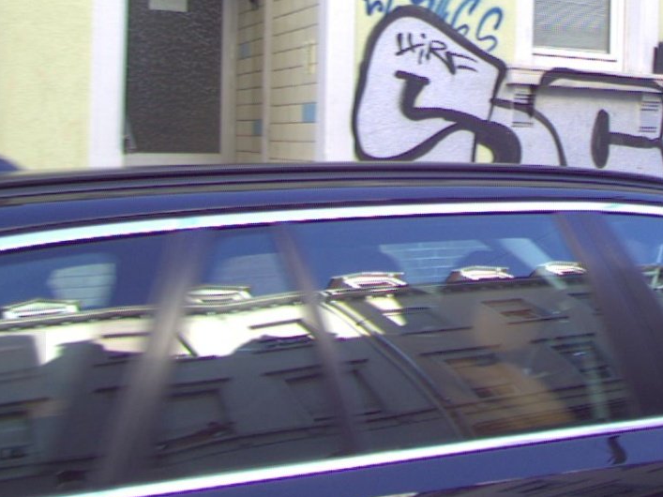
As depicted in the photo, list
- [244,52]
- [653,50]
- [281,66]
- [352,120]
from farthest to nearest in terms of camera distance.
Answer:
[244,52]
[653,50]
[281,66]
[352,120]

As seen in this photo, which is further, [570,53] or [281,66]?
[570,53]

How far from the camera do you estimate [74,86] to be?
5277 millimetres

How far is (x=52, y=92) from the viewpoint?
5.24 meters

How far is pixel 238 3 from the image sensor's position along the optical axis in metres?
7.57

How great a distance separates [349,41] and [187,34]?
2344 mm

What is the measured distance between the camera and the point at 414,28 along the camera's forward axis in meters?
6.04

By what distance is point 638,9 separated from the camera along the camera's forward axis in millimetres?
6736

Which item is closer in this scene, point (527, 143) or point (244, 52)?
point (527, 143)

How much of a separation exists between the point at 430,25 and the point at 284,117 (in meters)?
1.14

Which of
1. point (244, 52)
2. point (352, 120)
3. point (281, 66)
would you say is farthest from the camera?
point (244, 52)

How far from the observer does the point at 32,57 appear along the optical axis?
514 cm

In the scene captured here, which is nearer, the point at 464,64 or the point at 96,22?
the point at 96,22

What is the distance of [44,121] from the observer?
5.23 metres

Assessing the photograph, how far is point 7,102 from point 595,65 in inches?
153

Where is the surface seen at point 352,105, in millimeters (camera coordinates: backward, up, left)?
(-5918, 884, -138)

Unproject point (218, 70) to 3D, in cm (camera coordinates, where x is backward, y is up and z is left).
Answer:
(-774, 143, 91)

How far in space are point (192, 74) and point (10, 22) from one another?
3317mm

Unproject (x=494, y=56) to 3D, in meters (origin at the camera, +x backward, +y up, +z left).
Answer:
(-6.24, 1.28, -1.13)

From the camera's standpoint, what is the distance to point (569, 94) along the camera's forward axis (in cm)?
656

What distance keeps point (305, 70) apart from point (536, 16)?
6.42 feet

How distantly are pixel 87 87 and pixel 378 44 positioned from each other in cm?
182

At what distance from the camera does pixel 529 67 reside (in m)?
6.28
